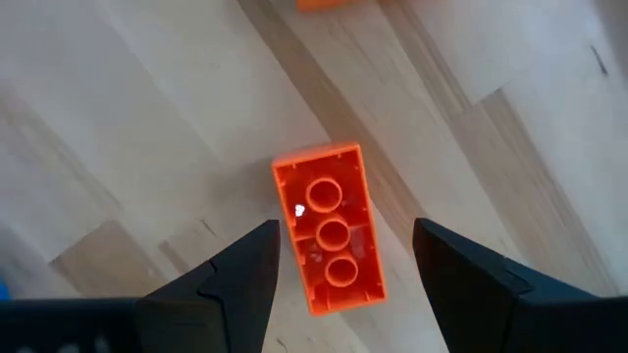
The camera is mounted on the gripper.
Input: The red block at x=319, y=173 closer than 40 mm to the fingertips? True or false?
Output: True.
